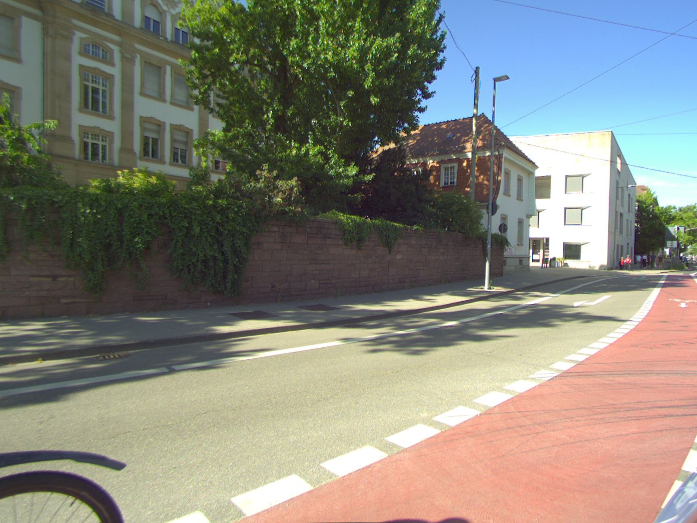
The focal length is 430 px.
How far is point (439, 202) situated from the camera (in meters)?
21.8

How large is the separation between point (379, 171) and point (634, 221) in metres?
56.7

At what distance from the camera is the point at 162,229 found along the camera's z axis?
33.3 feet

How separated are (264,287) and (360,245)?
3.95 meters

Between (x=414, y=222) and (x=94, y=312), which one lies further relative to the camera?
(x=414, y=222)

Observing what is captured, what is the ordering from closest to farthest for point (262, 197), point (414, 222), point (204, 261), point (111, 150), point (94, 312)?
point (94, 312)
point (204, 261)
point (262, 197)
point (414, 222)
point (111, 150)

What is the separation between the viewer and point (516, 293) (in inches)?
673

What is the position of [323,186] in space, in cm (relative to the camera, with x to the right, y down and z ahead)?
(-98, -285, 1712)

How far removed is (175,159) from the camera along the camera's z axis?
36.3m

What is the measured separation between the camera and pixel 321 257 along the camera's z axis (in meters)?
13.3

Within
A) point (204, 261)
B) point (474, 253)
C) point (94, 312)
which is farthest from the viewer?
point (474, 253)

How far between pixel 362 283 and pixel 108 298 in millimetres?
7751

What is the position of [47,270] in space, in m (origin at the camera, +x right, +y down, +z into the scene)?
(-6.10, 0.18, 8.95)

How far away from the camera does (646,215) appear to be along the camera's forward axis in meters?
70.5

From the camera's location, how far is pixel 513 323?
10.0 m

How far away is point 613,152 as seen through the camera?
42514mm

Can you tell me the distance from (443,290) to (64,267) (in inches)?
472

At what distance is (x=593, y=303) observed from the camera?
13553 millimetres

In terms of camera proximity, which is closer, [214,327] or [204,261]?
[214,327]

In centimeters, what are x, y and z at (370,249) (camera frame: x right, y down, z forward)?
(77, -40, 1503)

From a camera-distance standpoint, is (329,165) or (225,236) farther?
(329,165)

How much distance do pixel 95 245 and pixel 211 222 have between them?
2460mm

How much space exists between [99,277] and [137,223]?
136 centimetres
